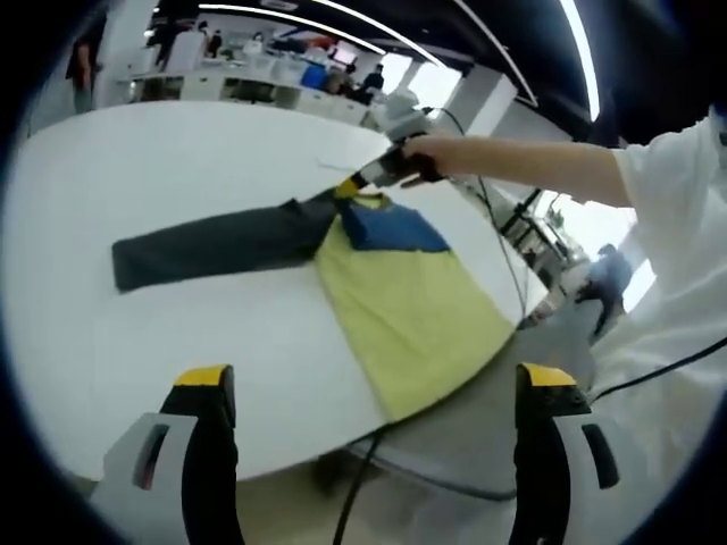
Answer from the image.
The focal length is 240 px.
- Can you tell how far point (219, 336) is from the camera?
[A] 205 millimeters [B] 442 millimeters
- A
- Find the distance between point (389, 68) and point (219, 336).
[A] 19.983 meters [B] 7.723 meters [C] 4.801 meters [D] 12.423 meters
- B
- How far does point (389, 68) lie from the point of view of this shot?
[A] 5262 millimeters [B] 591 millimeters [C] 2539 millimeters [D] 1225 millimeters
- A
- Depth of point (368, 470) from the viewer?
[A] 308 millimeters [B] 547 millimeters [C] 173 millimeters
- C
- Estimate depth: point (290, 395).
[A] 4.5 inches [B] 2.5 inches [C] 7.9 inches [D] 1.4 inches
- C
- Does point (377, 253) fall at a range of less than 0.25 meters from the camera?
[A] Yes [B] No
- B
